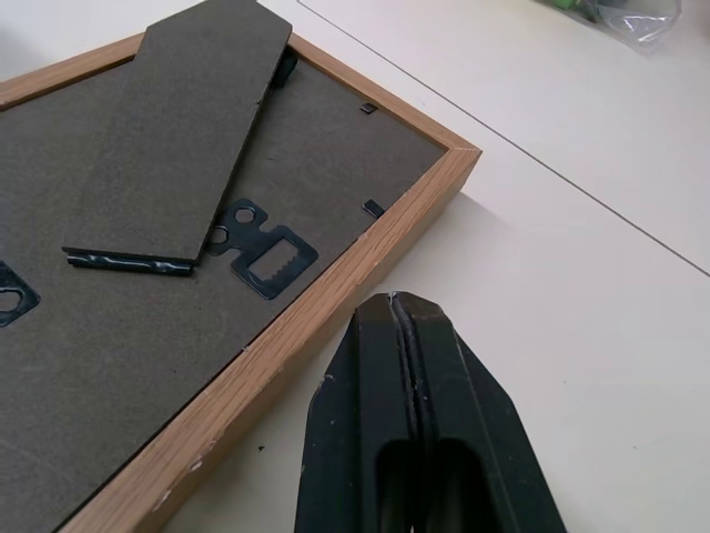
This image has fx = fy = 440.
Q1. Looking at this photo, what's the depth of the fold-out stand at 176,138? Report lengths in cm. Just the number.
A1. 13.3

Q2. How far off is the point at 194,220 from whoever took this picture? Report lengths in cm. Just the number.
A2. 12.0

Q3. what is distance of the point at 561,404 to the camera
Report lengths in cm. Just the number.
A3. 14.0

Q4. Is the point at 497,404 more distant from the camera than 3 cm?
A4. yes

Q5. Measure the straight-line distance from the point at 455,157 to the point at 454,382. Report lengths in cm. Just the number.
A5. 11.4

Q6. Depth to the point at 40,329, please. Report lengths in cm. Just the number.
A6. 9.9

